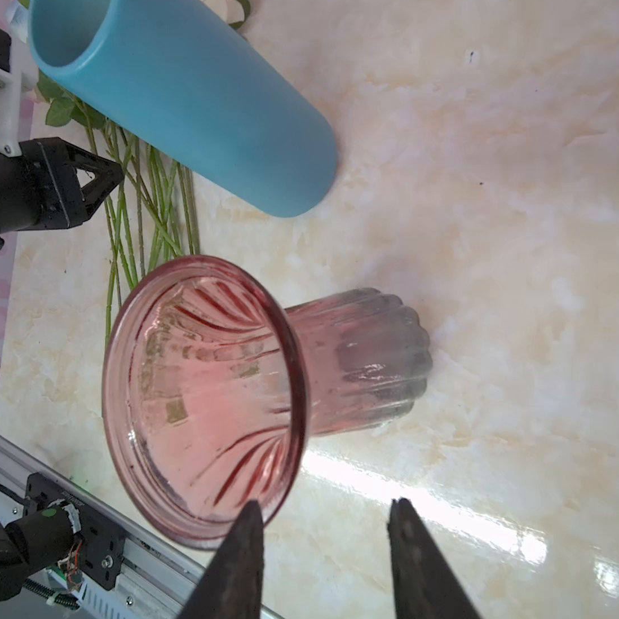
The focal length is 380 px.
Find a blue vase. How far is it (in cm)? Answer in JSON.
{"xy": [130, 41], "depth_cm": 17.4}
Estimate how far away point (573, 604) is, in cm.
26.1
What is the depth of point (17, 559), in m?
0.409
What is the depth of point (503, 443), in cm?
28.4
